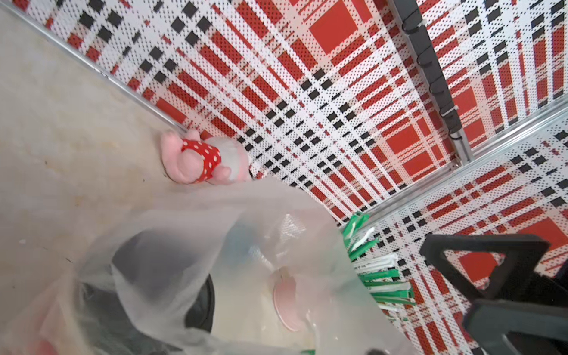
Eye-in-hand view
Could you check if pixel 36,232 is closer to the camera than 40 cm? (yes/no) Yes.
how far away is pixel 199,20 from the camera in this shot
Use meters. It's roughly 0.526 m from the lens.
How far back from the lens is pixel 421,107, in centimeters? Estimated at 74.0 cm.
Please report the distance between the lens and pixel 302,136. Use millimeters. Maybe 749 mm.
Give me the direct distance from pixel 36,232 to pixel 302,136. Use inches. My estimate is 22.7 in.
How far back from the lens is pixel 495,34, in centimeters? Around 63.8 cm.
